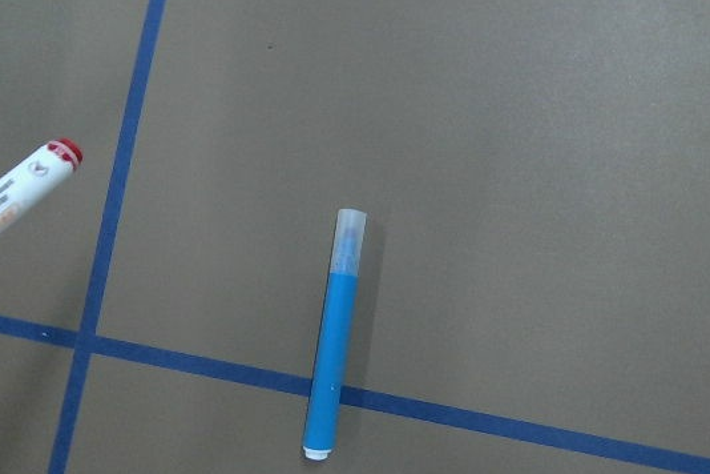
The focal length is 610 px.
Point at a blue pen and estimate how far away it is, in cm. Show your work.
Pixel: (322, 413)
Edges: (316, 460), (352, 210)
Span in pixels = √((352 - 316)² + (460 - 210)²) = 253 px
Real span ≈ 13.3 cm
Distance from the camera = focal length × real span / span in pixels = 610 × 13.3 / 253 = 32.1 cm
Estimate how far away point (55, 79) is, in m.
0.368
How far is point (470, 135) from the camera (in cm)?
34.3
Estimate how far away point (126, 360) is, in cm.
34.5
